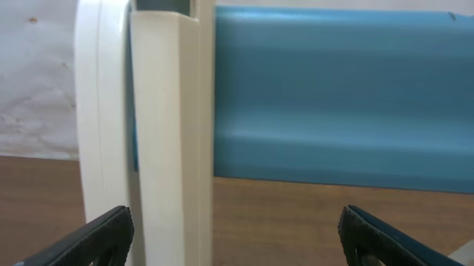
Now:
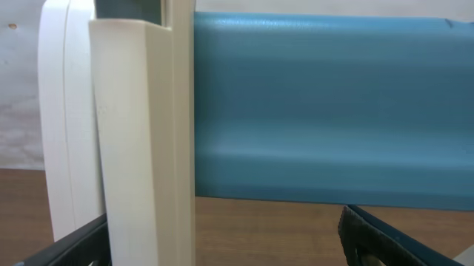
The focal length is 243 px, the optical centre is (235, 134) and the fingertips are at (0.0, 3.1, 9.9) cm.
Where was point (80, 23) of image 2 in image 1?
[111, 15]
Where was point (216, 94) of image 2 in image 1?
[234, 81]
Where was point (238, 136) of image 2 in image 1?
[253, 118]
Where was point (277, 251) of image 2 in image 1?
[282, 240]
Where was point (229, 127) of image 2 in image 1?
[246, 110]
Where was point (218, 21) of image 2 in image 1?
[236, 14]
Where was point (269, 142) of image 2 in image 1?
[280, 124]
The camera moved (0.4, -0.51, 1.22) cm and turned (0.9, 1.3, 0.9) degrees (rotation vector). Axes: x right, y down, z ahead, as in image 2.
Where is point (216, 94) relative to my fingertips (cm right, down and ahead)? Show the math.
In image 1: (234, 81)
Lens distortion: small
With the camera's turn undone = (234, 81) rotated by (-0.9, -1.3, -0.9) degrees = (228, 85)
Parallax in x = 228 − 216 = 12 px
Pixels from centre = 228 − 235 = -7 px
Depth = (focal length × move right − pixels from centre × move ahead) ÷ parallax = (243 × 0.4 − (-7) × 1.22) ÷ 12 = (97.2 − (-8.54)) ÷ 12 = 105.74 ÷ 12 = 8.8 cm
Right of the camera = (x − centre x) × depth ÷ focal length = (216 − 235) × 8.8 ÷ 243 = -0.7 cm
Down from the camera = (y − centre y) × depth ÷ focal length = (94 − 134) × 8.8 ÷ 243 = -1.4 cm
From the fingertips = (right, down, depth) − fingertips = (-0.7, -1.4, 8.8) − (0.0, 3.1, 9.9) = (-0.7, -4.5, -1.1) cm
Between the fingers? no
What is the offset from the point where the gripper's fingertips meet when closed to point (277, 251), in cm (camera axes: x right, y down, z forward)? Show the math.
In image 1: (282, 240)
Lens distortion: small
With the camera's turn undone = (282, 240) rotated by (-0.9, -1.3, -0.9) degrees = (278, 243)
Parallax in y = 243 − 251 = -8 px, too small to triangulate
Depth by eye ≈ 31.5 cm
Right of the camera = (x − centre x) × depth ÷ focal length = (277 − 235) × 31.5 ÷ 243 = 5.4 cm
Down from the camera = (y − centre y) × depth ÷ focal length = (251 − 134) × 31.5 ÷ 243 = 15.2 cm
From the fingertips = (right, down, depth) − fingertips = (5.4, 15.2, 31.5) − (0.0, 3.1, 9.9) = (5.4, 12.1, 21.6) cm
Between the fingers? no
